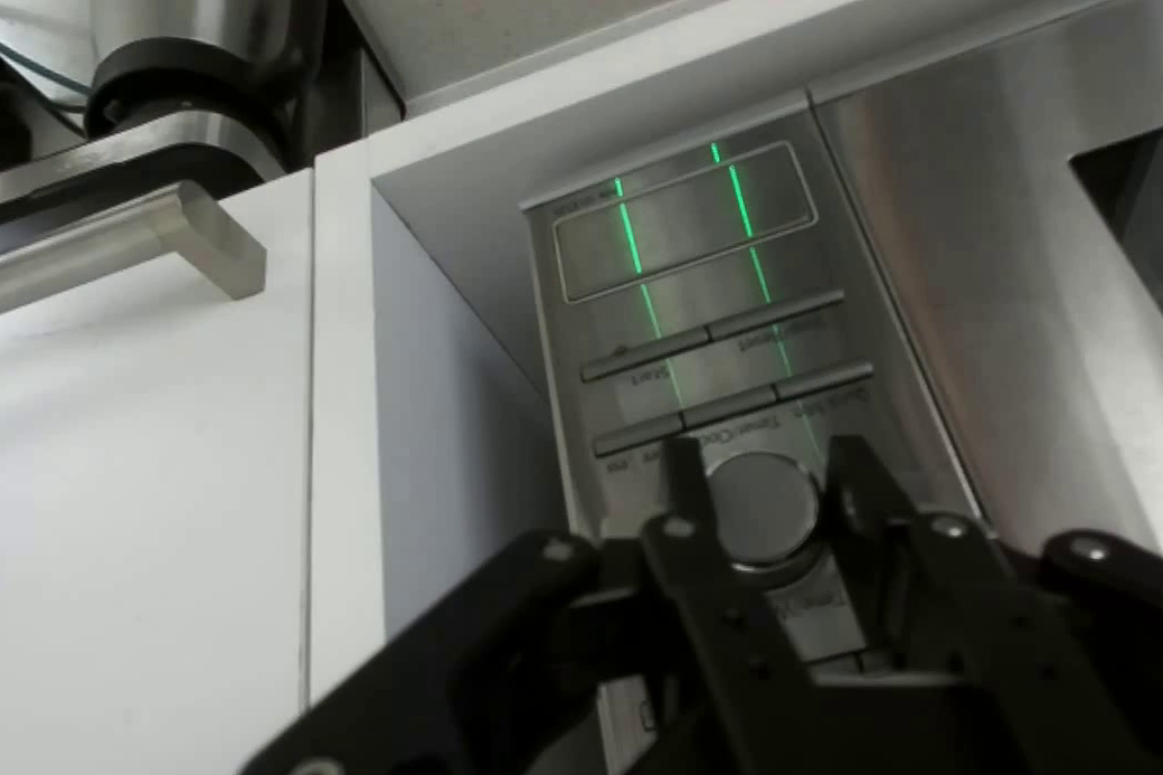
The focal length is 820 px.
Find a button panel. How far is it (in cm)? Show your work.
Location: (673, 239)
Opposite edges: (549, 360), (894, 308)
Size in pixels = √((894 - 549)² + (360 - 308)²) = 349 px
Physical size ≈ 8.7 cm
Distance = focal length × physical size / size in pixels = 820 × 8.7 / 349 = 20.4 cm
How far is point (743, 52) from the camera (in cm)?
23.3
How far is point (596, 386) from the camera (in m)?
0.208
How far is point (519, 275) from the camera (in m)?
0.299
